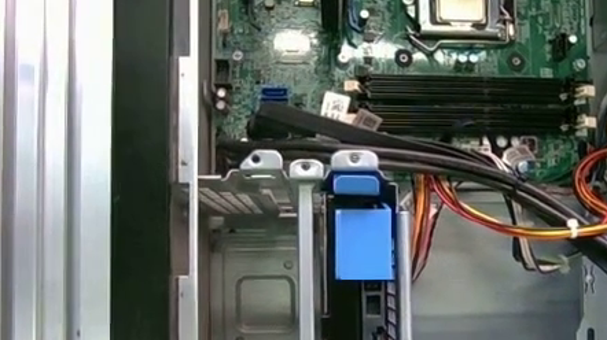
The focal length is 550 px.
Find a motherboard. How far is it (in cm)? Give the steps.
Location: (423, 22)
Edges: (214, 43), (587, 43)
Span in the image = 587 − 214 = 373 px
True span ≈ 24.4 cm
Depth = focal length × true span ÷ span in the image = 550 × 24.4 ÷ 373 = 36.0 cm
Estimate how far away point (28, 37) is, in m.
0.35
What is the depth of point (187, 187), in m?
0.19
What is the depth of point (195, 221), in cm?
18.6
